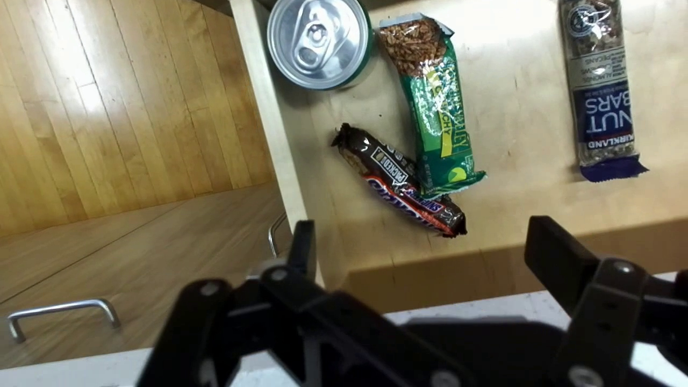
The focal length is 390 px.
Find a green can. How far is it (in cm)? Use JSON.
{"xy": [317, 40], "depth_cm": 20.8}
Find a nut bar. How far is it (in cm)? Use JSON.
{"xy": [602, 97], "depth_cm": 27.8}
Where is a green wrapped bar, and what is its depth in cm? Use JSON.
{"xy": [443, 124], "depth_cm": 28.1}
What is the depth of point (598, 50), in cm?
27.2
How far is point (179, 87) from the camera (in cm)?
104.6
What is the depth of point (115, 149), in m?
1.109
